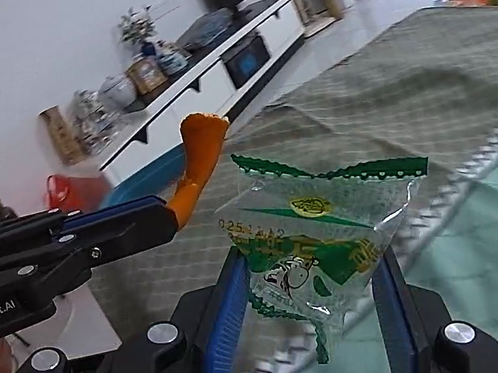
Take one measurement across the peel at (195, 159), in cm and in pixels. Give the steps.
True size ≈ 5.4 cm
Endpoints: (177, 223), (208, 113)
Apparent size = sqrt((208 - 177)^2 + (223 - 113)^2) = 114 px
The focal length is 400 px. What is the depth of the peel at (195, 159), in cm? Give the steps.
Depth = focal length * true size / apparent size = 400 * 5.4 / 114 = 18.9 cm
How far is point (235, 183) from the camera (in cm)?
29.3
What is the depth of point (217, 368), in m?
0.073
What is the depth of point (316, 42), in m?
2.873
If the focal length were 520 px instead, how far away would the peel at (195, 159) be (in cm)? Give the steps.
Depth = focal length * true size / apparent size = 520 * 5.4 / 114 = 24.6 cm
